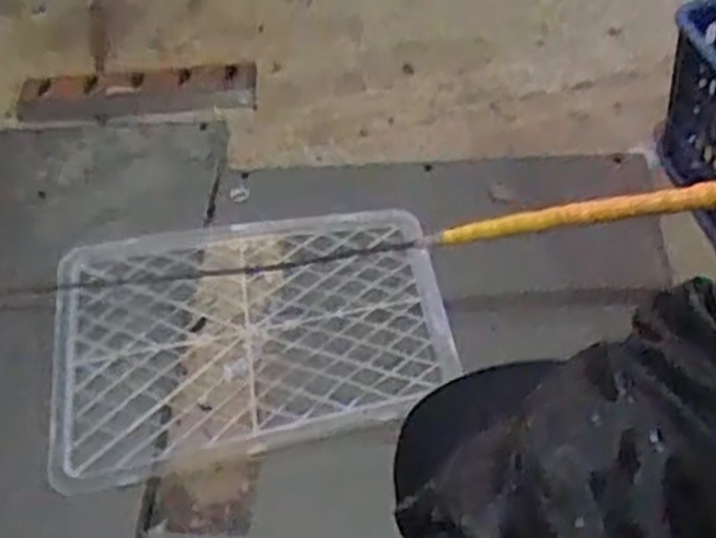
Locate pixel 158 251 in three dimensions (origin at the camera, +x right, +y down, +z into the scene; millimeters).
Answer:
(-225, -19, 1072)

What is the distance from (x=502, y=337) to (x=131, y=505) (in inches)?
16.27

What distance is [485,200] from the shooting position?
1145 mm

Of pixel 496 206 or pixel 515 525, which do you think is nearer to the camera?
pixel 515 525

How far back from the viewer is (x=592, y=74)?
1316mm

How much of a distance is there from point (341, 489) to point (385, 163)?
1.524 ft

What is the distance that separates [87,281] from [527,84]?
2.080 feet

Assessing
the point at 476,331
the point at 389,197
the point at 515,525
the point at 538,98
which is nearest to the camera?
the point at 515,525

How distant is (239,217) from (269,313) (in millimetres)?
153

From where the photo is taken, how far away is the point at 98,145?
48.19 inches

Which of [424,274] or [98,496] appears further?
[424,274]

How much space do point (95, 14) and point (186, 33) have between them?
0.474 ft

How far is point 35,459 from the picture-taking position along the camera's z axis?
0.938 meters

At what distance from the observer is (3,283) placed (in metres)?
1.126

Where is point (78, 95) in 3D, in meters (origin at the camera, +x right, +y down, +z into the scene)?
(-0.400, -0.248, 1.364)

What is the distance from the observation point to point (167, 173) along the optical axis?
1.224m

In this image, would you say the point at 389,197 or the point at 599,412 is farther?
the point at 389,197

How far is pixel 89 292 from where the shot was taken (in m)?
1.037

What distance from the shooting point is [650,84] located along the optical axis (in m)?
1.255

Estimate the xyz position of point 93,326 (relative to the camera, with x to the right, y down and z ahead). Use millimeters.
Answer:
(-286, 63, 1030)

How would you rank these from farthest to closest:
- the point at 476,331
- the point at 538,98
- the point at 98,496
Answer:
the point at 538,98, the point at 476,331, the point at 98,496

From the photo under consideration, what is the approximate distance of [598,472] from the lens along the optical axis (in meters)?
0.308

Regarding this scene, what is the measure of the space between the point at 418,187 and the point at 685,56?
0.341 metres
